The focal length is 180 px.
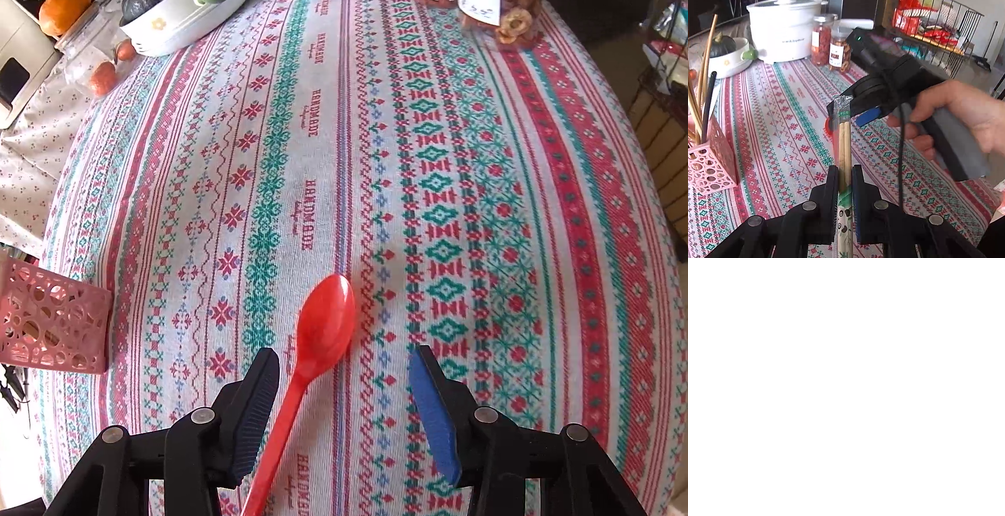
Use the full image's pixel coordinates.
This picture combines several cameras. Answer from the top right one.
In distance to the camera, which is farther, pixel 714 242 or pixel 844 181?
pixel 714 242

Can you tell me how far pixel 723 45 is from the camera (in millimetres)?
363

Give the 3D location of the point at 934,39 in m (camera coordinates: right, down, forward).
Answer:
(0.315, -0.315, 0.519)

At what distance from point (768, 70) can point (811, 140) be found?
291mm

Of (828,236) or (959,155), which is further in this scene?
(959,155)

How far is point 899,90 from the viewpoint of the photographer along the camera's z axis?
0.521 feet

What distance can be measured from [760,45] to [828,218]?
0.521 metres

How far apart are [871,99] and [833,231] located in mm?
136

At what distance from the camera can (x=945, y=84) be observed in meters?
0.146

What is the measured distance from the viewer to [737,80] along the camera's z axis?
0.411 m

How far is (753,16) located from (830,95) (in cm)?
32.7

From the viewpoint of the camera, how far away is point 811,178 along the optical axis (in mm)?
251

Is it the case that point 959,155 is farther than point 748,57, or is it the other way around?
point 748,57

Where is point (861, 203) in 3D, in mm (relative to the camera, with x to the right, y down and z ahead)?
(7, 36, 81)

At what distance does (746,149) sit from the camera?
0.272 m

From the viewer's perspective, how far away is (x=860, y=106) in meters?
0.184

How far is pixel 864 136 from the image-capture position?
1.055 feet
